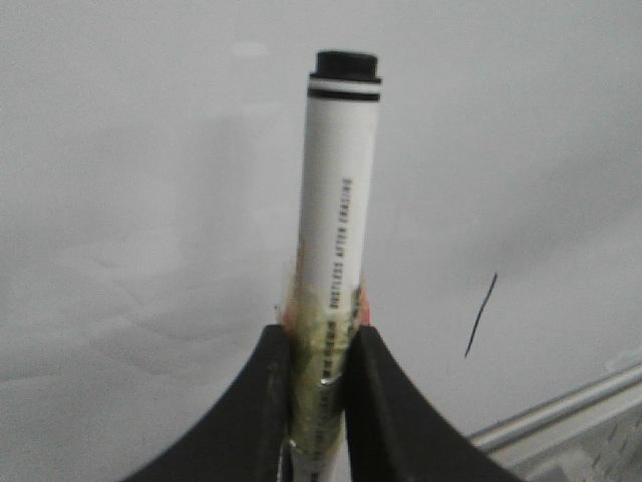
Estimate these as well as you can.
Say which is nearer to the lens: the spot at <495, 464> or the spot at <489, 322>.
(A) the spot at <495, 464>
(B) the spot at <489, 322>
A
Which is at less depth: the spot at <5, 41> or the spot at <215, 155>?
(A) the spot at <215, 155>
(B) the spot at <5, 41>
B
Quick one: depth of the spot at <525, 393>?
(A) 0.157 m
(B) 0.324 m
B
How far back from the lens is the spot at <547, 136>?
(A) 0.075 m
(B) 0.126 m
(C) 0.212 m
C
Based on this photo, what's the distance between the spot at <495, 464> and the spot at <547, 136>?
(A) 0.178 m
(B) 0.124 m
A
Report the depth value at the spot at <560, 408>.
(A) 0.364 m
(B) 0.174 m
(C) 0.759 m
A
